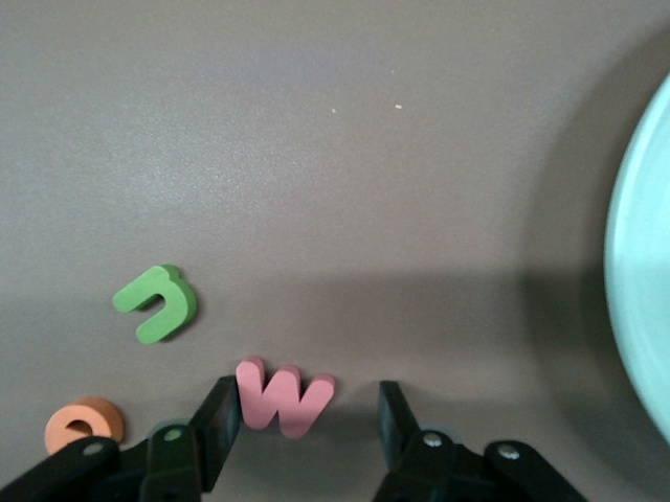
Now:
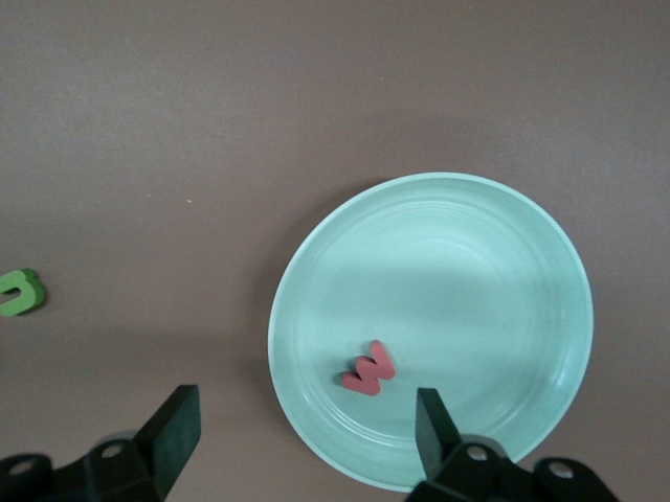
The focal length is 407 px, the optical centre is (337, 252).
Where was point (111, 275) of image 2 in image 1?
[293, 253]
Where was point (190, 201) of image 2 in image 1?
[398, 108]
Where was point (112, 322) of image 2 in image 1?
[304, 330]
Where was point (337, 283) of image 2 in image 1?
out of view
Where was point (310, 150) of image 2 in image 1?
out of view
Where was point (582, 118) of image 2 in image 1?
out of view
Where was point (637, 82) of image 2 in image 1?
out of view
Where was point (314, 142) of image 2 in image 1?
out of view
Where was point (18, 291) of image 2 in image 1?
[161, 300]
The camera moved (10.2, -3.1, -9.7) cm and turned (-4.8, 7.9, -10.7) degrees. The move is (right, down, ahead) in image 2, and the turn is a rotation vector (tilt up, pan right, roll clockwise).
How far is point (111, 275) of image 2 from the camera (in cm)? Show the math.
Match in image 1: (293, 253)
Lens distortion: small
Without the rotation = (293, 253) rotated by (4.8, -7.9, 10.7) degrees = (239, 205)
Disparity in x = 239 − 111 = 128 px
Pixels from centre = 239 − 337 = -98 px
Depth = (focal length × move right − pixels from centre × move ahead) ÷ disparity = (407 × 10.2 − (-98) × (-9.7)) ÷ 128 = (4151.4 − 950.6) ÷ 128 = 3200.8 ÷ 128 = 25.0 cm
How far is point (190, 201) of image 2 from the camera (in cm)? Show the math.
Match in image 1: (398, 108)
Lens distortion: small
Without the rotation = (398, 108) rotated by (4.8, -7.9, 10.7) degrees = (372, 80)
Disparity in x = 372 − 190 = 182 px
Pixels from centre = 372 − 337 = 35 px
Depth = (focal length × move right − pixels from centre × move ahead) ÷ disparity = (407 × 10.2 − 35 × (-9.7)) ÷ 182 = (4151.4 − (-339.5)) ÷ 182 = 4490.9 ÷ 182 = 24.7 cm
